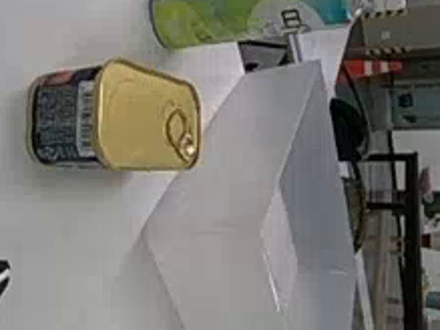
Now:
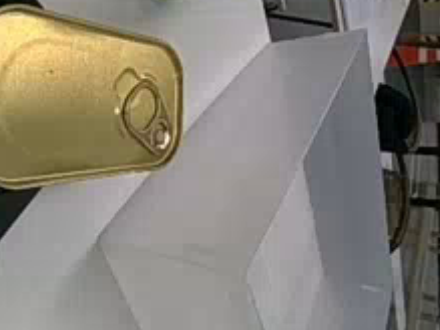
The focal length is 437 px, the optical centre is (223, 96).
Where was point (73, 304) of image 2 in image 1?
[131, 276]
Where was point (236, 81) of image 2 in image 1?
[223, 106]
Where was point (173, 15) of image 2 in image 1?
[181, 60]
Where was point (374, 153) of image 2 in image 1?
[333, 157]
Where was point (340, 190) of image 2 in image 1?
[308, 189]
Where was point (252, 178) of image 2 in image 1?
[251, 174]
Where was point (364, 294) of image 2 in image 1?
[334, 277]
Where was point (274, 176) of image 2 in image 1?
[267, 171]
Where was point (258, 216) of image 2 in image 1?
[260, 198]
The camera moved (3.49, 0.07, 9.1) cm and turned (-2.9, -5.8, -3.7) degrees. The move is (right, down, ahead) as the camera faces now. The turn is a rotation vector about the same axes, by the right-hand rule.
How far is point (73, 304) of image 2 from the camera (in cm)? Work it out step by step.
Match in image 1: (131, 276)
Lens distortion: small
With the camera's turn undone = (131, 276) rotated by (2.9, 5.8, 3.7) degrees = (167, 243)
Shift in x = 167 − 73 = 94 px
Pixels from centre = 167 − 223 = -56 px
Depth = (focal length × move right − pixels from centre × move ahead) / shift = (437 × 3.49 − (-56) × 9.1) / 94 = (1525.13 − (-509.6)) / 94 = 2034.73 / 94 = 21.6 cm
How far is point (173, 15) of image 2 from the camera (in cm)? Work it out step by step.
Match in image 1: (181, 60)
Lens distortion: small
With the camera's turn undone = (181, 60) rotated by (2.9, 5.8, 3.7) degrees = (228, 37)
Shift in x = 228 − 173 = 55 px
Pixels from centre = 228 − 223 = 5 px
Depth = (focal length × move right − pixels from centre × move ahead) / shift = (437 × 3.49 − 5 × 9.1) / 55 = (1525.13 − 45.5) / 55 = 1479.63 / 55 = 26.9 cm
